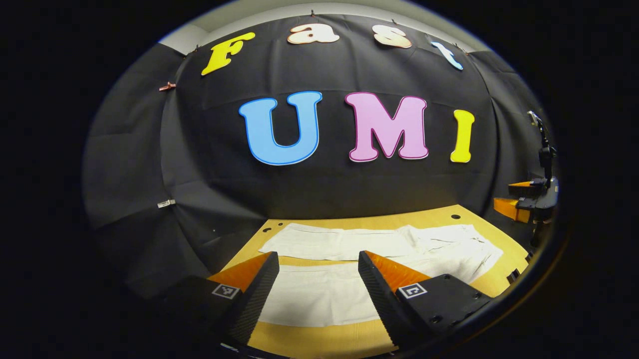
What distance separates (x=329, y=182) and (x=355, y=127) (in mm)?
265

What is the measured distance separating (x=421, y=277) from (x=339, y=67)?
2.304 ft

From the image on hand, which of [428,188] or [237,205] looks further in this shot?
[237,205]

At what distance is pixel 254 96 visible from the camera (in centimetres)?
53.0

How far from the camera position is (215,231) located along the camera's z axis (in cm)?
69.6

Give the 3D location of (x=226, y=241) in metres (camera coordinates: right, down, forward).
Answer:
(-0.518, 0.371, 0.726)

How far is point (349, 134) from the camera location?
0.559 m

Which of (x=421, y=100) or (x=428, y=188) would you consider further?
(x=428, y=188)

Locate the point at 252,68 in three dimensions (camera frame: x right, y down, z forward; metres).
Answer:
(-0.290, -0.564, 0.476)

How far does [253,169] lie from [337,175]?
354mm

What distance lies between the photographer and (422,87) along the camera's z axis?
1.477ft

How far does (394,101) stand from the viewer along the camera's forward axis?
49.6cm

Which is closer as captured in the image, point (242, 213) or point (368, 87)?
point (368, 87)

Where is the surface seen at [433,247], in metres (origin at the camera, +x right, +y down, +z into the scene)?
(0.414, 0.271, 0.430)

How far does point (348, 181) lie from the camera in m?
0.634

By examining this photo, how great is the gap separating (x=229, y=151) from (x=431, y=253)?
3.028ft

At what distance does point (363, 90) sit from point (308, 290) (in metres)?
0.765

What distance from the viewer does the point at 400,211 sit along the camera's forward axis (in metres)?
0.688

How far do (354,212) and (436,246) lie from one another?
40.6cm

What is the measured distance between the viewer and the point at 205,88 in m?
0.509

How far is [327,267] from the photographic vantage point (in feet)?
1.434

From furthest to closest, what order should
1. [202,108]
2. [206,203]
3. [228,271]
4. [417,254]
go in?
[206,203], [202,108], [417,254], [228,271]

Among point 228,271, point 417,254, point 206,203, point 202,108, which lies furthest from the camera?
point 206,203
